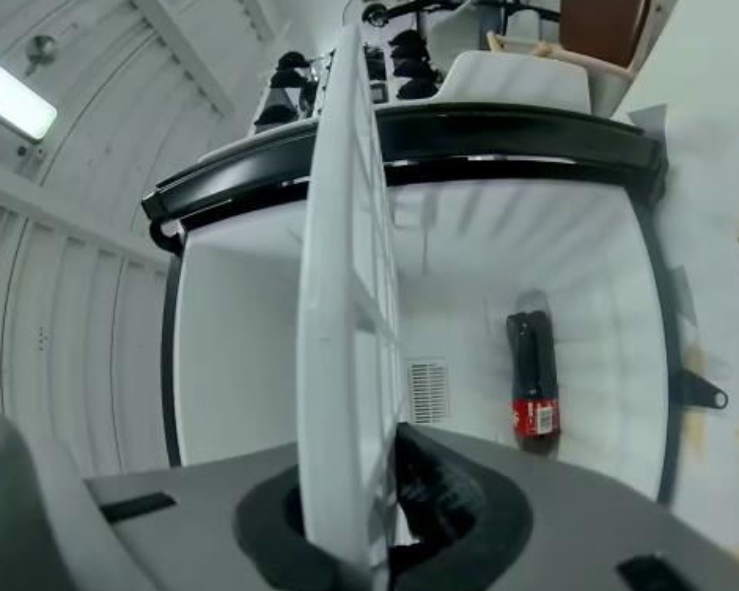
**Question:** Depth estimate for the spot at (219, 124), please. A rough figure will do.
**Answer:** 218 cm

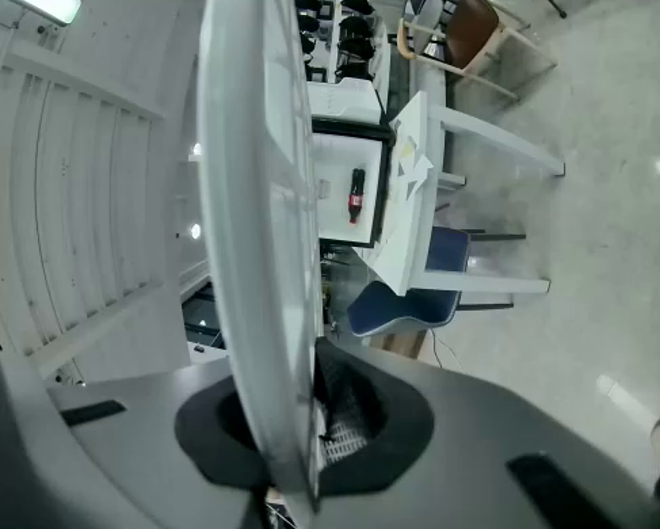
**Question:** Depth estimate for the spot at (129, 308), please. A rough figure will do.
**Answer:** 147 cm

